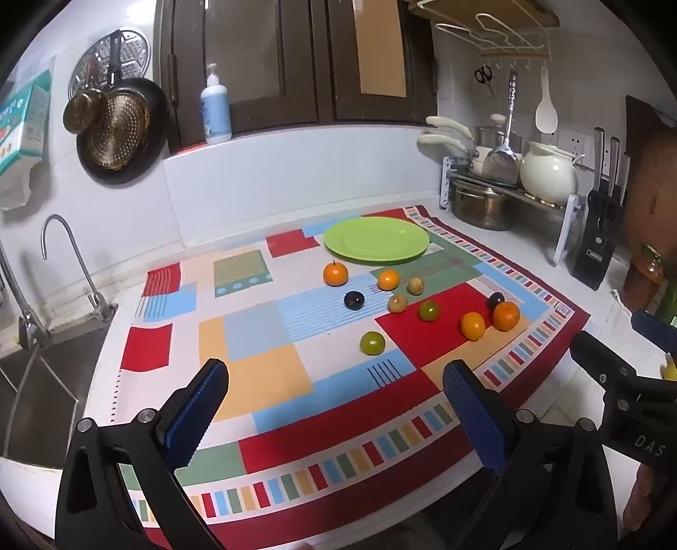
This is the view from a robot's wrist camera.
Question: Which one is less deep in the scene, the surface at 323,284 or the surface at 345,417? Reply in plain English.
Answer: The surface at 345,417 is nearer the lens.

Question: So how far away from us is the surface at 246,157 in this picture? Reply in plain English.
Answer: The surface at 246,157 sits about 470 millimeters away.

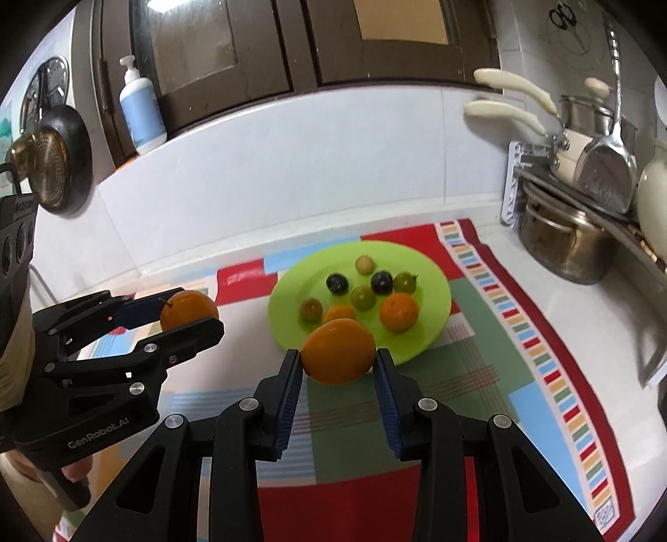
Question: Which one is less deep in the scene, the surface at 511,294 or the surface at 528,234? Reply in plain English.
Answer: The surface at 511,294 is nearer the lens.

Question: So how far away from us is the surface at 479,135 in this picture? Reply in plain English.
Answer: The surface at 479,135 sits about 318 millimeters away.

